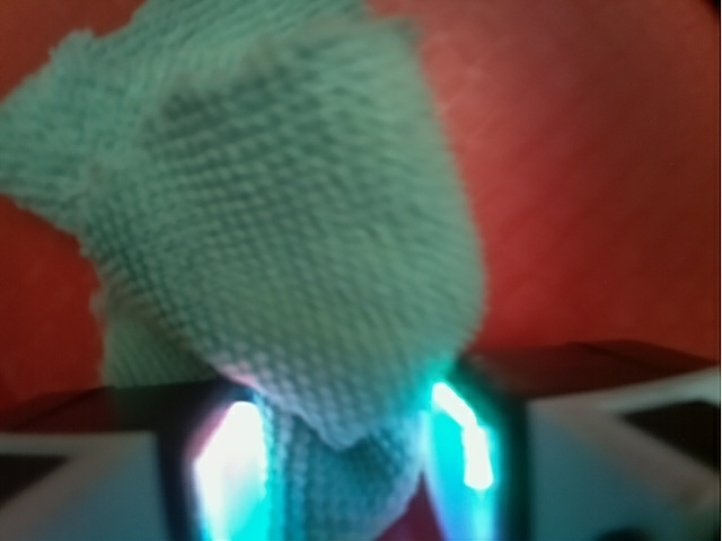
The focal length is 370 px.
Input: The point at (x=653, y=87) — depth?
Output: Its depth is about 74 mm.
Input: Would you say the point at (x=553, y=315) sits under 100 mm away from the camera? (Y/N)
Output: Y
Input: What depth would a depth sensor at the camera report for the point at (x=671, y=260)?
Output: Estimated at 77 mm.
Input: Say whether the point at (x=636, y=236) is located less than 140 mm from the camera that shot this. (Y/N)
Output: Y
Input: Estimate how far the point at (x=636, y=236) lies from the point at (x=553, y=315) in the physical scene.
Output: Just about 26 mm.
Input: Give the depth of the point at (x=67, y=343) relative to the camera.
Output: Its depth is about 79 mm.
